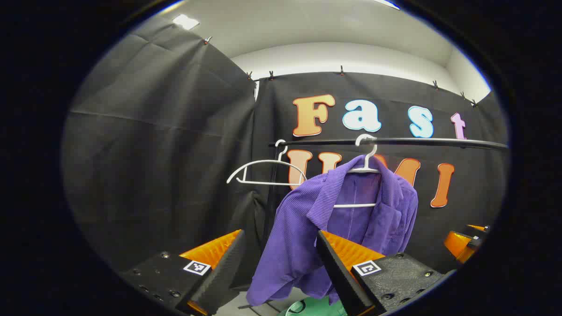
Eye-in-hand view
Depth check: which is nearer the camera, the surface at 201,250 or the surface at 307,209?
Options: the surface at 201,250 | the surface at 307,209
the surface at 201,250

How far does the surface at 378,123 lie from the point of view of this shot?
Options: 455 mm | 301 mm | 689 mm
689 mm

Quick one: depth of the surface at 272,181?
Options: 633 mm | 931 mm | 431 mm | 1369 mm
931 mm

How much farther away does the surface at 234,159 sit than the surface at 189,206?
Options: 307 mm | 648 mm
307 mm

Along the viewing direction, how far away is the surface at 246,76?
Options: 705 mm | 351 mm | 999 mm | 497 mm
999 mm

Kindly provide the distance between the surface at 272,181 and the surface at 189,206.
Options: 527 mm | 268 mm | 2039 mm | 1036 mm
527 mm

